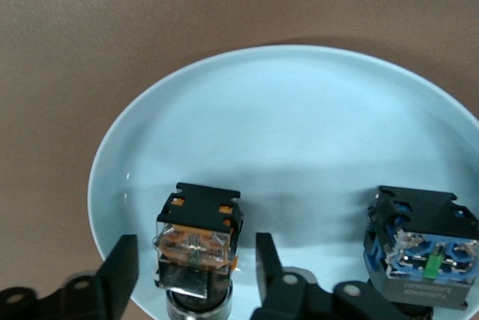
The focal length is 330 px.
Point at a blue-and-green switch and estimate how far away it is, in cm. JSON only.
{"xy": [426, 259], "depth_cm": 12.8}
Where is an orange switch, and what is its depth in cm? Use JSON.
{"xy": [197, 243], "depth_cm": 14.2}
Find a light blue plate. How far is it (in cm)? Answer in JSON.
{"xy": [302, 122], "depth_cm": 14.0}
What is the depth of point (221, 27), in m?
0.131
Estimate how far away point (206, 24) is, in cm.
13.2
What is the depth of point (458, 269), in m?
0.128
